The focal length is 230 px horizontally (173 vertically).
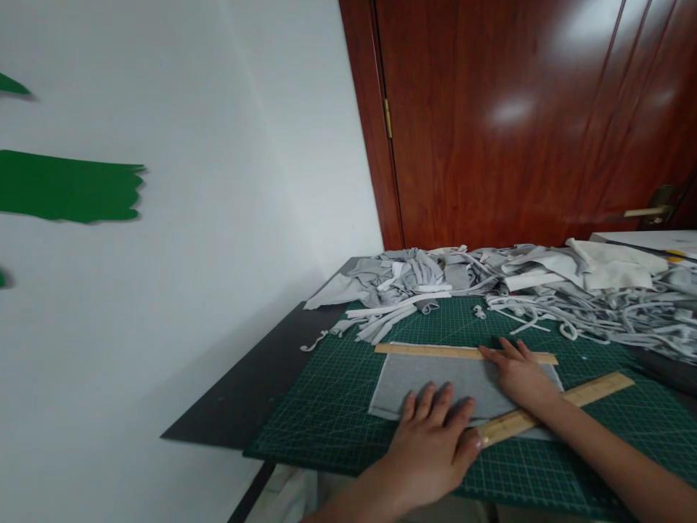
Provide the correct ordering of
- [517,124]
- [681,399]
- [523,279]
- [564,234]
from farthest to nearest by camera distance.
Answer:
[564,234]
[517,124]
[523,279]
[681,399]

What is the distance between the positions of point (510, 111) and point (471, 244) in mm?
554

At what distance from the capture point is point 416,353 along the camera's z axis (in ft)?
1.378

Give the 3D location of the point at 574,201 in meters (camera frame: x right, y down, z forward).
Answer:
(0.750, -0.272, 0.619)

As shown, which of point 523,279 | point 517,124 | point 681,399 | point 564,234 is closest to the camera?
point 681,399

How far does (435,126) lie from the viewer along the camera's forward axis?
0.681 m

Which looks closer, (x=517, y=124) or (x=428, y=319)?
(x=428, y=319)

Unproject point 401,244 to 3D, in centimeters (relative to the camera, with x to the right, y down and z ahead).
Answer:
(22.4, -9.6, 93.4)

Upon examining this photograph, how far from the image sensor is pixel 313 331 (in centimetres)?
55.7

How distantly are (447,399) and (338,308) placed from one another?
14.75 inches

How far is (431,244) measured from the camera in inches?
35.62

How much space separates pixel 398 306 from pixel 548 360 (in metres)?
0.328

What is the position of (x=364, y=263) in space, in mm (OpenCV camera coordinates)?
(65, 10, 832)

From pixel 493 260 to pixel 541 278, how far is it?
0.174m

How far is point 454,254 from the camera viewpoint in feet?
2.229

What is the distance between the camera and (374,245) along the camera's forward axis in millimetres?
1026

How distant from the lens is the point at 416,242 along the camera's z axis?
92.4 centimetres

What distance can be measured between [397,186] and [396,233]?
0.232m

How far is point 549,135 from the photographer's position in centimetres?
56.8

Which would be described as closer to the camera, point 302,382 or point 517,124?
point 302,382

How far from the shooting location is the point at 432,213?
833 millimetres

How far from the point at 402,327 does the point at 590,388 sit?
1.113ft

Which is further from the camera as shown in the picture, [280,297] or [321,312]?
[280,297]
